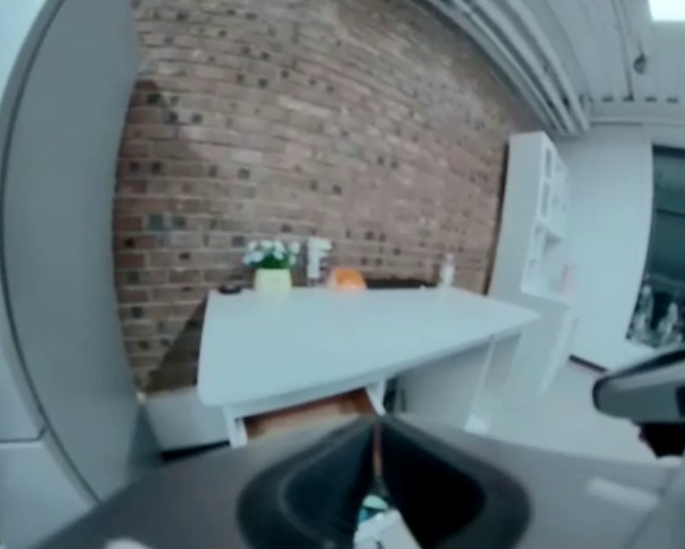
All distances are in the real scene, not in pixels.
Point x=341, y=346 to point x=558, y=123, how far?

3027 millimetres

Find the depth of the desk at x=338, y=335.

490 millimetres

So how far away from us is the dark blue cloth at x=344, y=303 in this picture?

not in the image

If I'm looking through this camera, how far away is point x=242, y=381?

305 millimetres

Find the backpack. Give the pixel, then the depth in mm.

can't see any backpack

